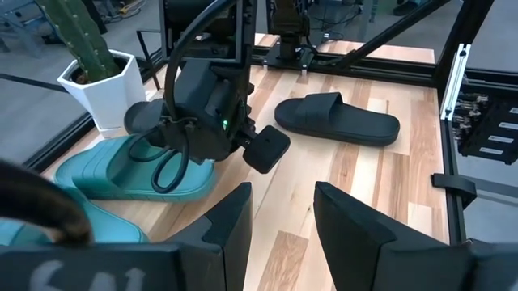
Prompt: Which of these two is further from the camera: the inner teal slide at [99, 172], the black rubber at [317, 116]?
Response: black rubber

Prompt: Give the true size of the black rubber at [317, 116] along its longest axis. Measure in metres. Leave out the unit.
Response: 0.238

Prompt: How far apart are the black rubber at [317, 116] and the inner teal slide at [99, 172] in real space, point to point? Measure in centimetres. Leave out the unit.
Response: 37.7

